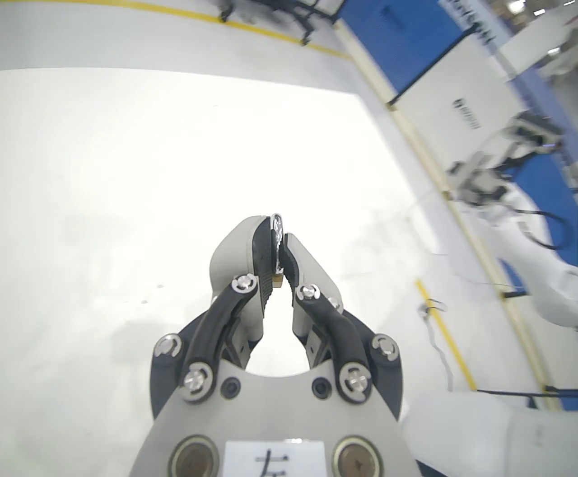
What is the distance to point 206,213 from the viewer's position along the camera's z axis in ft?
1.033

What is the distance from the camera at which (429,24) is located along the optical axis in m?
2.033

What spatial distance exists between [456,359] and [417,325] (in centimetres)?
57.8

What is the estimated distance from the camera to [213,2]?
161.0 centimetres

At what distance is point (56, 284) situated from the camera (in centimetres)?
20.8

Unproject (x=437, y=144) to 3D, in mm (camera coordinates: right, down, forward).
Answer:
(1871, -1117, 2491)

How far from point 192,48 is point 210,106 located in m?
1.475

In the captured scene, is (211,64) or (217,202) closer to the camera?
(217,202)

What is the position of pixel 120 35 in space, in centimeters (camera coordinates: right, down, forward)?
(-91.4, -115.1, 111.1)

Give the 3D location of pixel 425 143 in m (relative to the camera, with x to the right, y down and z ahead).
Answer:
(1.780, -1.164, 2.585)

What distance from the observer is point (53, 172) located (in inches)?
9.15

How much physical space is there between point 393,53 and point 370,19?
1.715ft

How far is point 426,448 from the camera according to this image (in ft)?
1.176

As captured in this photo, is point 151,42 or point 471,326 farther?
point 471,326

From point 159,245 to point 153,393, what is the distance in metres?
0.242

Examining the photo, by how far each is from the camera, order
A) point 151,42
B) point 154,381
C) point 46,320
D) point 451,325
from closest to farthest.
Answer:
point 154,381
point 46,320
point 151,42
point 451,325

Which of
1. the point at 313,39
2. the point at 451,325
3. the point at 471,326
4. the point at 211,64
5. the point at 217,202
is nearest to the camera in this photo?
the point at 217,202

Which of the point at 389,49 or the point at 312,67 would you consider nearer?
the point at 312,67

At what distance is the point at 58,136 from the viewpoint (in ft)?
0.803

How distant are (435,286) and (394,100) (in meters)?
2.236

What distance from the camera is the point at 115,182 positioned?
26.5cm

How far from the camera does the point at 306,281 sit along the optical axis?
0.318ft

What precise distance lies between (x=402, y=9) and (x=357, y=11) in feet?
1.910
